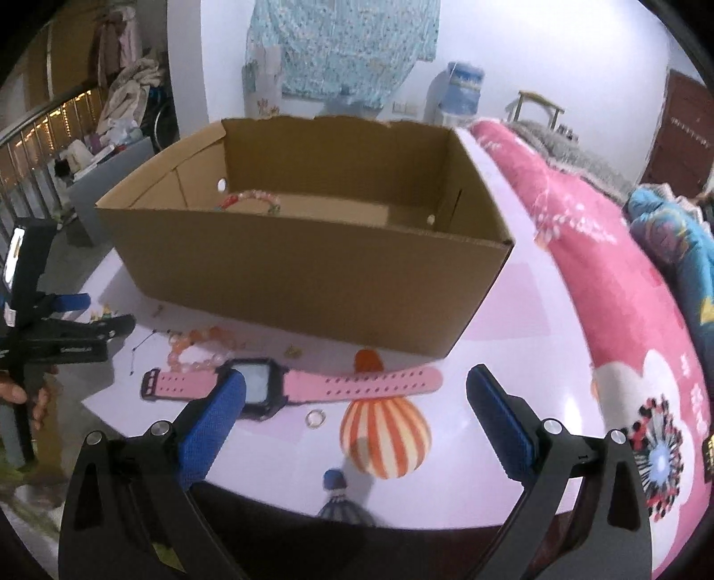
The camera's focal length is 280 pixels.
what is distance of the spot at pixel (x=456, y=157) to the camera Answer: 22.5 cm
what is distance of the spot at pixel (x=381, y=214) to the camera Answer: 31.4 cm
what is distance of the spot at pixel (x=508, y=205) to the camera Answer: 34.0 cm
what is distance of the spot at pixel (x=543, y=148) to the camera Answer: 49.7 cm
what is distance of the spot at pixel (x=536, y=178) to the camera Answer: 38.1 cm
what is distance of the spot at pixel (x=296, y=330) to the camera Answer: 20.3 cm
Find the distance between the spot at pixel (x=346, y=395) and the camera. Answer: 17.6 cm
